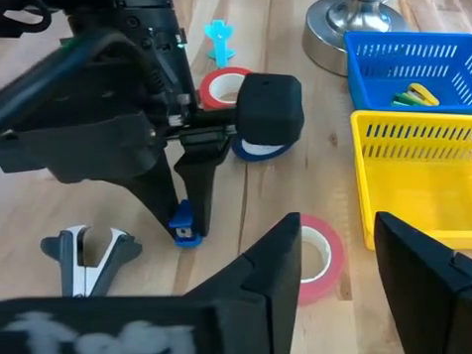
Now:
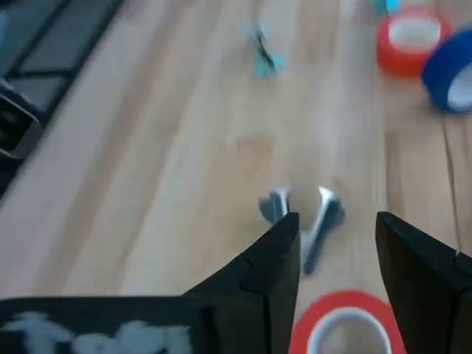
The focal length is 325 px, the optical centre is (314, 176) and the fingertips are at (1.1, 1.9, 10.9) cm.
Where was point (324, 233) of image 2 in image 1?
[115, 267]
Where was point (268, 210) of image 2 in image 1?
[53, 247]
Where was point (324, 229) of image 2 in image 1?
[112, 264]
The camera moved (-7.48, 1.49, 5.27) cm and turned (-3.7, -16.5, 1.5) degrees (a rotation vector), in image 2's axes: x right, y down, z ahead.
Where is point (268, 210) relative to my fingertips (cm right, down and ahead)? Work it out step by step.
In image 1: (53, 247)
Lens distortion: small
Corrected for the turn = (53, 247) rotated by (3.7, 16.5, -1.5) degrees = (184, 220)
Parallax in x = 184 - 268 = -84 px
Pixels from centre = 184 - 314 = -130 px
Depth = (focal length · move right - pixels from centre · move ahead) / parallax = (325 · (-7.48) - (-130) · 5.27) / (-84) = (-2431 - (-685.1)) / (-84) = -1745.9 / (-84) = 20.8 cm
Right of the camera = (x - centre x) · depth / focal length = (268 - 314) · 20.8 / 325 = -2.9 cm
Down from the camera = (y - centre y) · depth / focal length = (210 - 176) · 20.8 / 325 = 2.2 cm
From the fingertips = (right, down, depth) - fingertips = (-2.9, 2.2, 20.8) - (1.1, 1.9, 10.9) = (-4.0, 0.3, 9.9) cm
Between the fingers? no
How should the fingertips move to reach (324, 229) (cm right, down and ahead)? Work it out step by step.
In image 1: (112, 264)
Lens distortion: small
Corrected for the turn = (112, 264) rotated by (3.7, 16.5, -1.5) degrees = (228, 236)
Parallax in x = 228 - 324 = -96 px
Pixels from centre = 228 - 314 = -86 px
Depth = (focal length · move right - pixels from centre · move ahead) / parallax = (325 · (-7.48) - (-86) · 5.27) / (-96) = (-2431 - (-453.22)) / (-96) = -1977.78 / (-96) = 20.6 cm
Right of the camera = (x - centre x) · depth / focal length = (324 - 314) · 20.6 / 325 = 0.6 cm
Down from the camera = (y - centre y) · depth / focal length = (229 - 176) · 20.6 / 325 = 3.4 cm
From the fingertips = (right, down, depth) - fingertips = (0.6, 3.4, 20.6) - (1.1, 1.9, 10.9) = (-0.5, 1.5, 9.7) cm
Between the fingers? no
